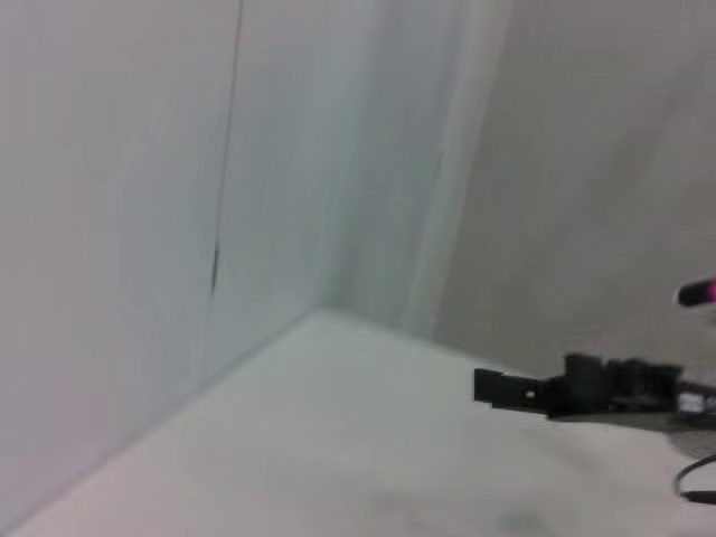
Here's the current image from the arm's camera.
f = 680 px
Seen from the camera, the spot at pixel (655, 264) lies further off than the spot at pixel (131, 18) by about 830 mm.
The picture puts the spot at pixel (215, 501) at a depth of 545 mm.
Looking at the spot at pixel (175, 317) and the spot at pixel (694, 187), what sits nearer the lens is the spot at pixel (175, 317).
